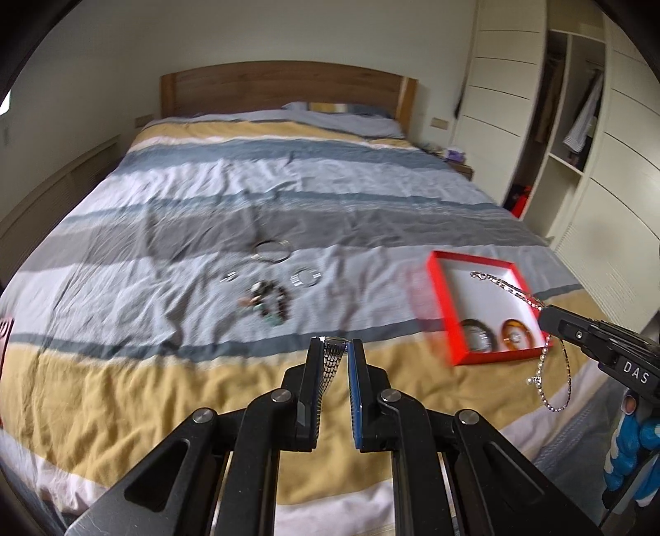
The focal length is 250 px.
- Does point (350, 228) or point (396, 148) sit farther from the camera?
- point (396, 148)
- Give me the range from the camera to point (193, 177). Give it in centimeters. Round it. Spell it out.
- sixty-seven centimetres
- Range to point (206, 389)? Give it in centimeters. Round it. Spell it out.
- twenty-four centimetres
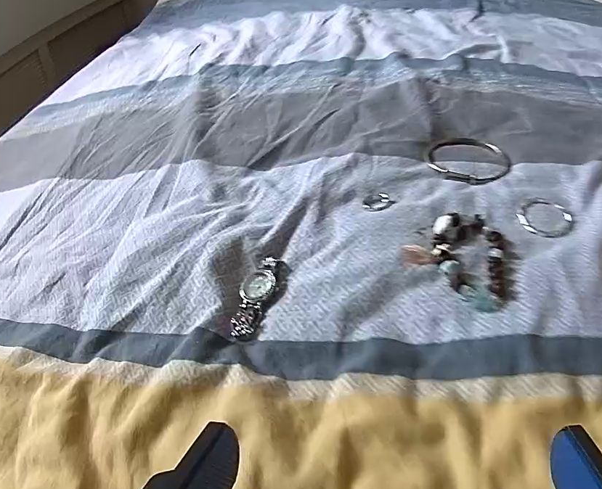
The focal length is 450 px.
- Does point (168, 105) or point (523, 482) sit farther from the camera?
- point (168, 105)
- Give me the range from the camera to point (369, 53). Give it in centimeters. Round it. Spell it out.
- fifty-eight centimetres
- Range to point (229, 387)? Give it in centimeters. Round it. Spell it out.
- twenty-three centimetres
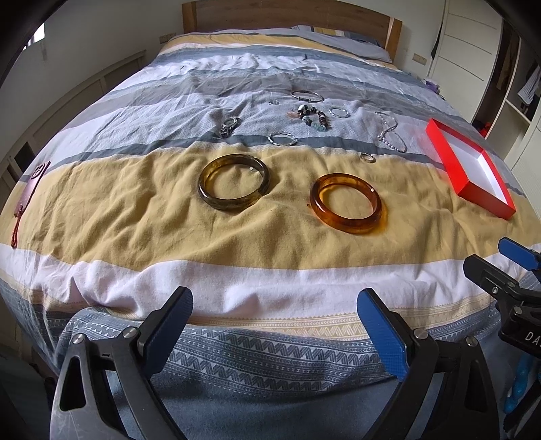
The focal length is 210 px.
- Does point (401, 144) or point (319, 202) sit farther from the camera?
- point (401, 144)
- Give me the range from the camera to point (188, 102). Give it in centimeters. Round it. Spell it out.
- thirty-four centimetres
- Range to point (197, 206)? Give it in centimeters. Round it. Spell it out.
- nineteen centimetres
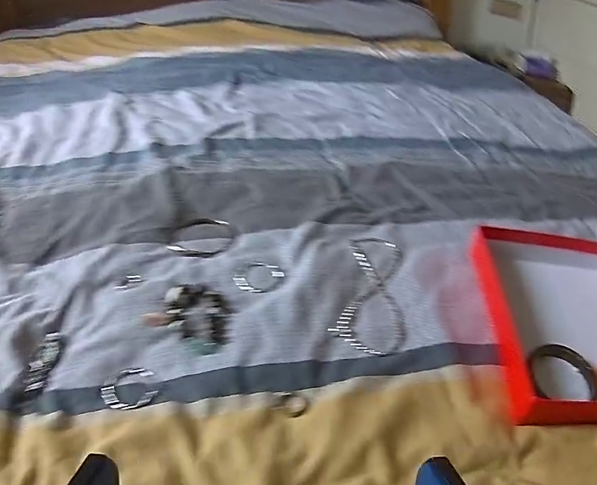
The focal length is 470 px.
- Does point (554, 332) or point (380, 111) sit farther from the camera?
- point (380, 111)
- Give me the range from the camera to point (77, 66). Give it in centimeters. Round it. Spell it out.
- one hundred eighteen centimetres
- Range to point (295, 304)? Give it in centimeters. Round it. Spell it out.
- forty centimetres
